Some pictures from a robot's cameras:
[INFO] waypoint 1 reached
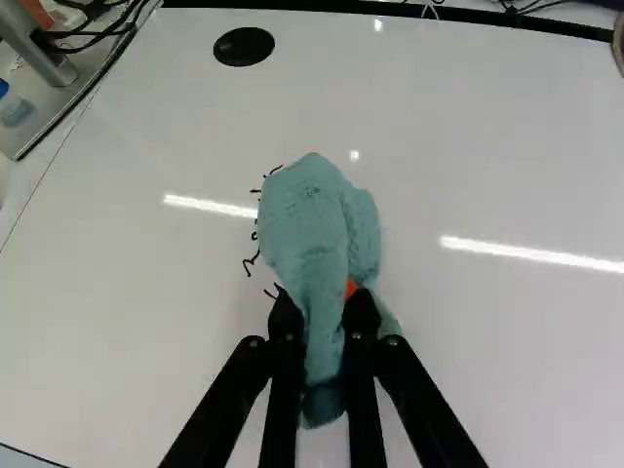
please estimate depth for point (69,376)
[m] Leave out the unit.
0.175

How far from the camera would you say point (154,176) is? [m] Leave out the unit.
0.247

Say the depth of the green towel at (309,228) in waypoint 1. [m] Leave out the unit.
0.141

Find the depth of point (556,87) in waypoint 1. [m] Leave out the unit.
0.281

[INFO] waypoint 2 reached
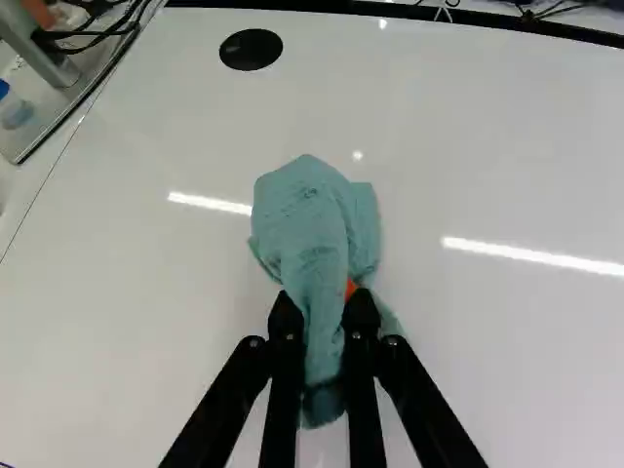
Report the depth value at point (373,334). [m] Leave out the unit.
0.126

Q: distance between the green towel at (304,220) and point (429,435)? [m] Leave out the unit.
0.119

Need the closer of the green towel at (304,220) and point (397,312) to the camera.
green towel at (304,220)

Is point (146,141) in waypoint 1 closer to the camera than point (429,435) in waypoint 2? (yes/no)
No

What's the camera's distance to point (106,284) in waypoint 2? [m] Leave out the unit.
0.201

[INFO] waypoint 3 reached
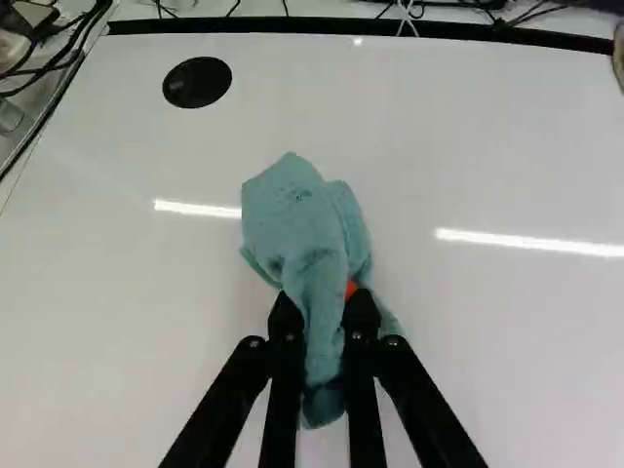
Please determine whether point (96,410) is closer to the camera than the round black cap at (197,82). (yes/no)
Yes

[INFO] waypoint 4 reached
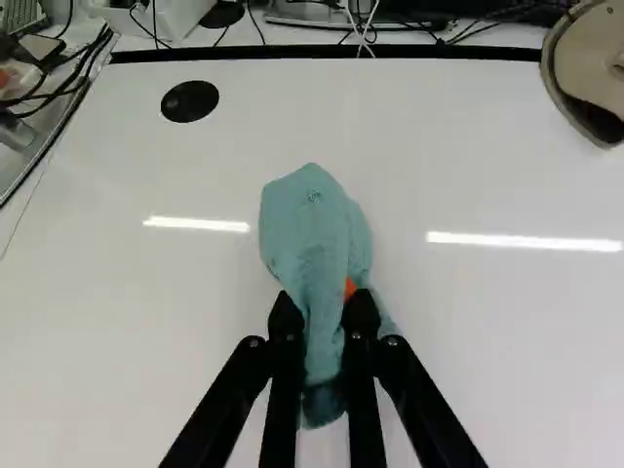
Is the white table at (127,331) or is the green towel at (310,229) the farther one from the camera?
white table

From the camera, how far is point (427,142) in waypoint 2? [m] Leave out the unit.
0.252

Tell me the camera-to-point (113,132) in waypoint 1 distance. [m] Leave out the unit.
0.272

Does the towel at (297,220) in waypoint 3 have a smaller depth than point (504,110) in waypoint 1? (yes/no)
Yes

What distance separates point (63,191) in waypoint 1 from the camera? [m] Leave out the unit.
0.239

